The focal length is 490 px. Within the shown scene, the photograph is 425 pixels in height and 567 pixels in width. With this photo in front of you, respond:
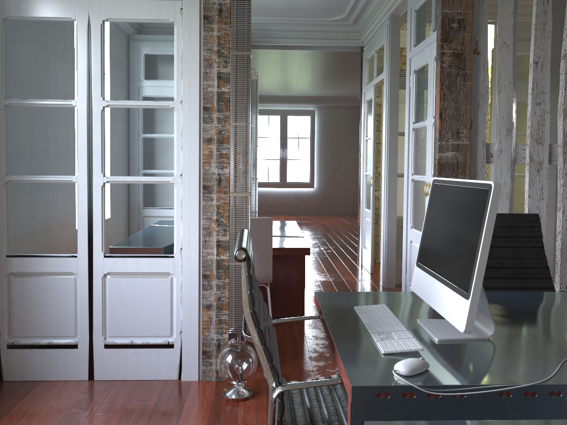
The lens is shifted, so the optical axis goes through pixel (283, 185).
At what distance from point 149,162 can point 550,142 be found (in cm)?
341

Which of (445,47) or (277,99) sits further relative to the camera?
(277,99)

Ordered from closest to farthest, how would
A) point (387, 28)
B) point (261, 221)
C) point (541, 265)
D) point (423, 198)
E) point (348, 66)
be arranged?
point (541, 265) → point (261, 221) → point (423, 198) → point (387, 28) → point (348, 66)

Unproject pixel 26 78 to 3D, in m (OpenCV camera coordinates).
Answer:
(-1.45, -0.60, 2.77)

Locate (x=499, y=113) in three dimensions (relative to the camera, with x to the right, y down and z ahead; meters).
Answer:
(1.23, -0.41, 2.79)

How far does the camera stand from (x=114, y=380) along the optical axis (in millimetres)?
2840

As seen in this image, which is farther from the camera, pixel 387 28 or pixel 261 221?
pixel 387 28

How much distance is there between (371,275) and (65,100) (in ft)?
12.9

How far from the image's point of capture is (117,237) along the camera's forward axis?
282 centimetres

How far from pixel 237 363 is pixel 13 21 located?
2.26m

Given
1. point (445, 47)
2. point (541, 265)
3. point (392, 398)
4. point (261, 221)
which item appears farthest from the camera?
point (261, 221)

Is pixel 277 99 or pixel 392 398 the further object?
pixel 277 99

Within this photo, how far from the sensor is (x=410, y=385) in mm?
1169

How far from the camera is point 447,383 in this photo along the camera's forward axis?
1.18 meters

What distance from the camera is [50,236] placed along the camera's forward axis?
2807 millimetres

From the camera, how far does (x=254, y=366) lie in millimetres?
2609

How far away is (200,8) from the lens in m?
2.78

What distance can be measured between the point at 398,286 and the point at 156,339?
299 cm

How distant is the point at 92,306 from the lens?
2818 mm

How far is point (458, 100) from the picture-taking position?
108 inches

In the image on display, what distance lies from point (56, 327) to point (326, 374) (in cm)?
161

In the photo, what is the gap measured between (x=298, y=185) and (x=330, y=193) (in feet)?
2.88

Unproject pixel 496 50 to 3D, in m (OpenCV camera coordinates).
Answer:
(2.25, -1.42, 5.17)
